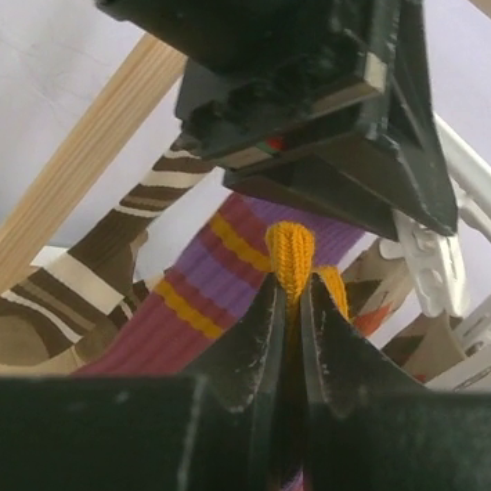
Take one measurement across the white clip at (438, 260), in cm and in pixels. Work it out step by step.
Actual size ~ 2.1 cm
Edge pixels: (408, 267), (461, 256)
Size in pixels = sqrt((461 - 408)**2 + (267 - 256)**2) = 54 px
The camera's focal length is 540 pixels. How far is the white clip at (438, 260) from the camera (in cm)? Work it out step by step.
Distance from the camera = focal length * actual size / size in pixels = 540 * 2.1 / 54 = 21.0 cm
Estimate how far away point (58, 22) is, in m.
0.560
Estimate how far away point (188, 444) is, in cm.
3.4
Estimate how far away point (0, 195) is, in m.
0.677
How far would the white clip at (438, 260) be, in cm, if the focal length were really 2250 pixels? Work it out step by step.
Distance from the camera = focal length * actual size / size in pixels = 2250 * 2.1 / 54 = 87.5 cm
